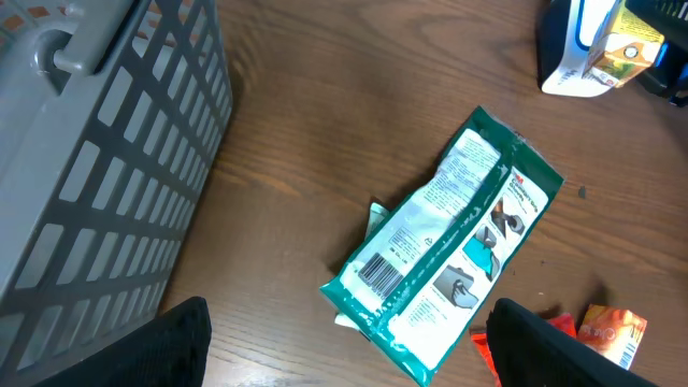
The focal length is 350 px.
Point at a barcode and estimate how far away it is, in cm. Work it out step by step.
Location: (378, 273)
Edge pixels: (367, 262), (393, 289)
Apparent size = √((393 - 367)² + (289 - 262)²) = 37 px
Actual size ≈ 3.7 cm
Depth = focal length · actual size / apparent size = 350 · 3.7 / 37 = 35.0 cm
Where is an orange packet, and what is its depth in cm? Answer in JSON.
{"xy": [613, 328], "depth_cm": 34.7}
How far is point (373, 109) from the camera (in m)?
0.423
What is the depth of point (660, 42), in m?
0.299
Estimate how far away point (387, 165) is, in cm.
41.1
